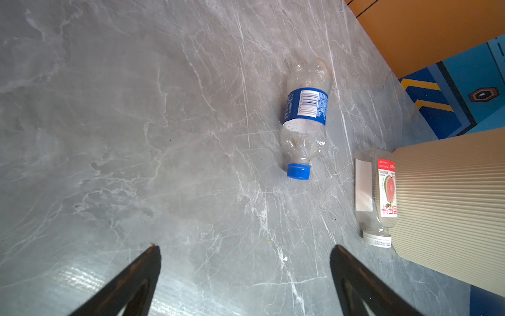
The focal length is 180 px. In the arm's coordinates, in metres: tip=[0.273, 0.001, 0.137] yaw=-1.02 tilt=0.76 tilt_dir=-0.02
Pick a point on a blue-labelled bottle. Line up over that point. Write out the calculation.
Blue-labelled bottle: at (309, 80)
Where the gripper would land: (195, 218)
Gap right in the image ≈ 0.134 m
Gap up in the image ≈ 0.165 m
Image right, in the arm's axes = (cos(yaw), sin(yaw)) = (cos(-1.02), sin(-1.02)) = (0.523, -0.852)
Image up, in the arm's axes = (-sin(yaw), cos(yaw)) = (0.852, 0.523)
Move = gap right · image right + gap up · image up = 0.134 · (0.523, -0.852) + 0.165 · (0.852, 0.523) = (0.211, -0.028) m
Target = tip + move = (0.273, 0.001) + (0.211, -0.028) = (0.484, -0.027) m
Length of the move = √(0.211² + (-0.028)²) = 0.213 m
Lined up to begin with (within 0.02 m)? 0.213 ≥ 0.02, so no
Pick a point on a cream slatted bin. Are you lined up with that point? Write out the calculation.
Cream slatted bin: at (448, 233)
Where the gripper would land: (195, 218)
Gap right in the image ≈ 0.369 m
Gap up in the image ≈ -0.037 m
Image right, in the arm's axes = (cos(yaw), sin(yaw)) = (cos(-1.02), sin(-1.02)) = (0.523, -0.852)
Image up, in the arm's axes = (-sin(yaw), cos(yaw)) = (0.852, 0.523)
Move = gap right · image right + gap up · image up = 0.369 · (0.523, -0.852) + (-0.037) · (0.852, 0.523) = (0.161, -0.334) m
Target = tip + move = (0.273, 0.001) + (0.161, -0.334) = (0.434, -0.333) m
Length of the move = √(0.161² + (-0.334)²) = 0.371 m
Lined up (within 0.02 m)? 0.371 ≥ 0.02, so no
